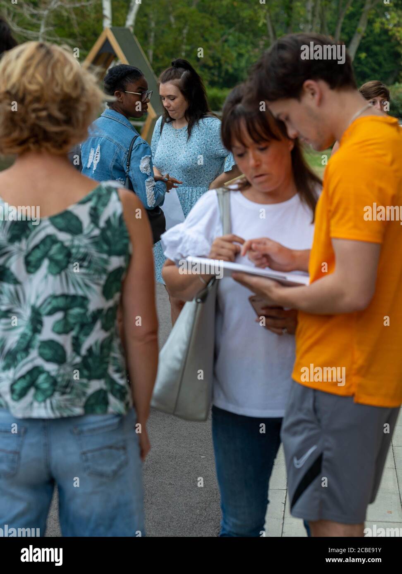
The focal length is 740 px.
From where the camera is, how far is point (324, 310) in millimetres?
1930

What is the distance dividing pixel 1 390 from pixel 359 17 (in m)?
47.7

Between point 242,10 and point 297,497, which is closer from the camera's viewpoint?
point 297,497

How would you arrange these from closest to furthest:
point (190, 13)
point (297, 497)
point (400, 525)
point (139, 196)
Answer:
point (297, 497) < point (400, 525) < point (139, 196) < point (190, 13)

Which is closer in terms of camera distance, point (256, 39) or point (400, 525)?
point (400, 525)

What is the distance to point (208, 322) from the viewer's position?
231 centimetres

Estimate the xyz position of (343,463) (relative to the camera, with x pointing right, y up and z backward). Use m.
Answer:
(0.39, -0.48, -2.02)

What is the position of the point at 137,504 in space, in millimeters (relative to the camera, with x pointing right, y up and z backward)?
(-160, -550, -1877)

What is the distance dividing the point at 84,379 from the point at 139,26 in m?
31.4

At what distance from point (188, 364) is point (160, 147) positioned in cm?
322

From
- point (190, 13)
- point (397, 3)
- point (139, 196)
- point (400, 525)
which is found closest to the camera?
point (400, 525)

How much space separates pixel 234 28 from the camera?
118 ft

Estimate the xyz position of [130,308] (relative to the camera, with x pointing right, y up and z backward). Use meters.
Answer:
(-0.18, -0.06, -1.89)

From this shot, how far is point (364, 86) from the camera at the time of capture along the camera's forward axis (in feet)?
18.2

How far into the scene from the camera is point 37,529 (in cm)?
189

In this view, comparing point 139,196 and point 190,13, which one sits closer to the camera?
point 139,196

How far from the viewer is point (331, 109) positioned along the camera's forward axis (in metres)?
2.00

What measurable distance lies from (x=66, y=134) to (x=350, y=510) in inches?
49.4

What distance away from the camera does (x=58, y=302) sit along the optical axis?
174 cm

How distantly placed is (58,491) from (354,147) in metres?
1.14

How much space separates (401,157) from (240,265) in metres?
0.53

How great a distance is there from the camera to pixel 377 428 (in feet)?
6.66

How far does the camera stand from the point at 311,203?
7.63ft
